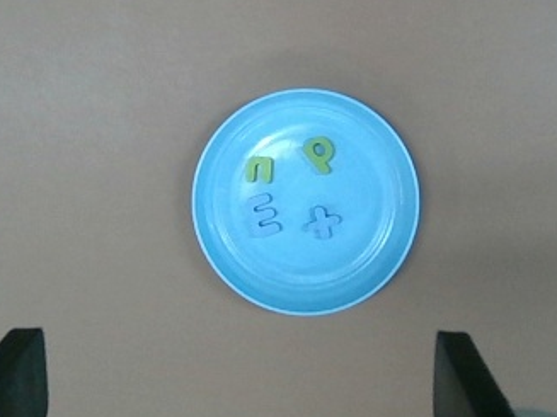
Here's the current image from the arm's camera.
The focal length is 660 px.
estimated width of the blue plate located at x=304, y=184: 19.8 cm
